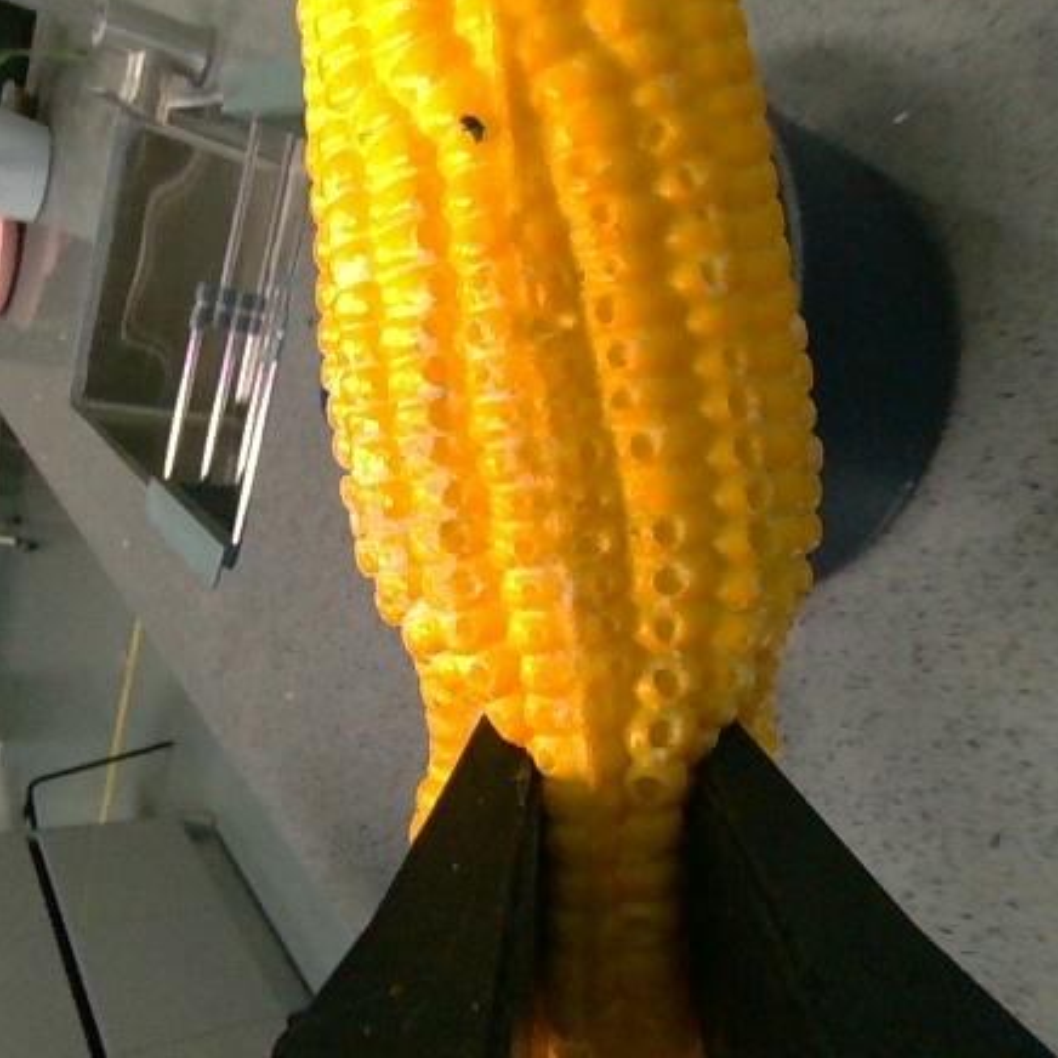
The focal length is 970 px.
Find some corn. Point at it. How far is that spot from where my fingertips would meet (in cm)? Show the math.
Where the fingertips would meet: at (571, 704), depth ≈ 10.0 cm
Corn: at (569, 377), depth ≈ 8.3 cm
Forward = object depth − fingertip depth = 8.3 − 10.0 = -1.7 cm
Right of the fingertips ≈ -0.2 cm
Down from the fingertips ≈ -3.2 cm
Straight-line distance = √(forward² + right² + down²) = √((-1.7)² + (-0.2)² + (-3.2)²) = 3.6 cm
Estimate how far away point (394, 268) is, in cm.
8.8
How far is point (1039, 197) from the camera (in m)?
0.250
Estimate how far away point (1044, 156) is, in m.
0.251
